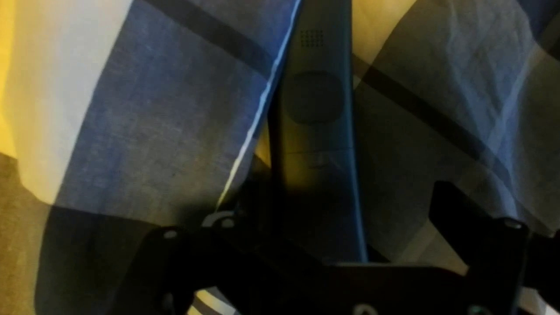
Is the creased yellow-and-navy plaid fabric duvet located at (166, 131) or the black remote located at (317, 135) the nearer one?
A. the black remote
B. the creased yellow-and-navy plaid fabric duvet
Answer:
B
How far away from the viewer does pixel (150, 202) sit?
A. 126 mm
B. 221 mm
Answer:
A
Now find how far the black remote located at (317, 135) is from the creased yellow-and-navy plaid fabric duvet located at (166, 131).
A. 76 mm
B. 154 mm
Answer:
A
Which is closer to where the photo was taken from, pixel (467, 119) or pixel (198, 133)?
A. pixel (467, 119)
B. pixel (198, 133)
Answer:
B
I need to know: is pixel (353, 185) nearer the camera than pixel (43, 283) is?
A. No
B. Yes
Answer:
A
